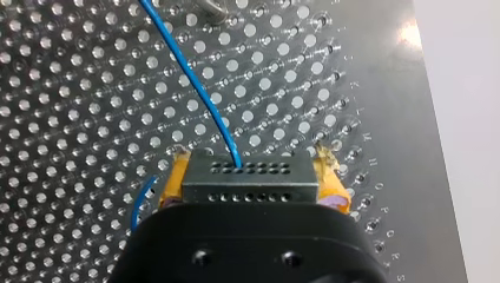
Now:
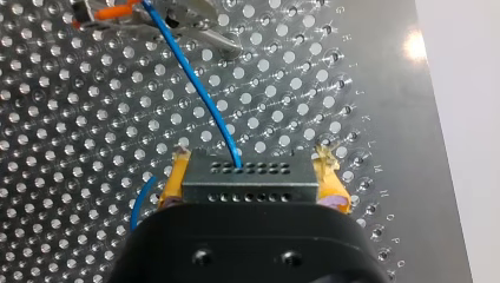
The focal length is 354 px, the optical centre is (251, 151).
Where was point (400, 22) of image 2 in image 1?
out of view
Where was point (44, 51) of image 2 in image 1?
[24, 18]
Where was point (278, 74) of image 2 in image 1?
[266, 41]
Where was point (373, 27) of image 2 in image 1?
out of view
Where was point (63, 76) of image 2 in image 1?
[44, 44]
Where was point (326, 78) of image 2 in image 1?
[314, 44]
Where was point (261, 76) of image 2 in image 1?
[248, 42]
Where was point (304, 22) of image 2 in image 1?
out of view
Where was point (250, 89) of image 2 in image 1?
[237, 56]
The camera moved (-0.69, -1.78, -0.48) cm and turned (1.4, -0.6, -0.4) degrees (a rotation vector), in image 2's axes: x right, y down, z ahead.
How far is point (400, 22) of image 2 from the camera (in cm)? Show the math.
Match in image 1: out of view, so can't triangulate
Depth by eye: about 27.5 cm
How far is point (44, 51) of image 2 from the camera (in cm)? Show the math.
Match in image 1: (24, 18)
Lens distortion: small
With the camera's turn undone = (24, 18) rotated by (-1.4, 0.6, 0.4) degrees = (32, 27)
Parallax in y = 27 - 51 = -24 px
Pixels from centre = 27 - 151 = -124 px
Depth = (focal length * move down - pixels from centre * move ahead) / parallax = (354 * (-1.78) - (-124) * (-0.48)) / (-24) = (-630.12 - 59.52) / (-24) = -689.64 / (-24) = 28.7 cm
